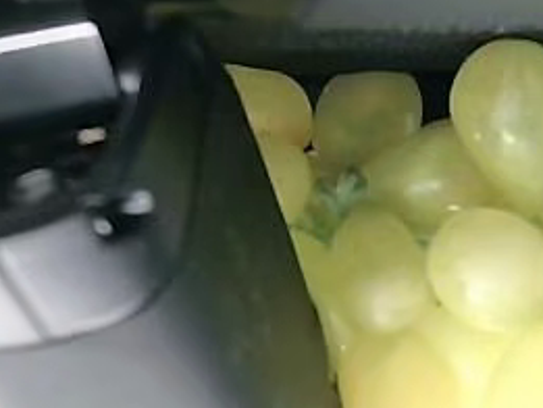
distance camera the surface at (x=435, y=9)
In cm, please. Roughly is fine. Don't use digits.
six centimetres

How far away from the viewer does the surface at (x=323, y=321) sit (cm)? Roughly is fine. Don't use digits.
ten centimetres

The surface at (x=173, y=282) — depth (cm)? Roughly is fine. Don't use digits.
six centimetres

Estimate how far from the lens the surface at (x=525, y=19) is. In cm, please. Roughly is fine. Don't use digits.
seven centimetres

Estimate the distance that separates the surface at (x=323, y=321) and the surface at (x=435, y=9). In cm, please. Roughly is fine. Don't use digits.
five centimetres

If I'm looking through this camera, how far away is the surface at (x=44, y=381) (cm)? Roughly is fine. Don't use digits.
six centimetres

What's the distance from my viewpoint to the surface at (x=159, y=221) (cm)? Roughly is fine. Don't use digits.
six centimetres

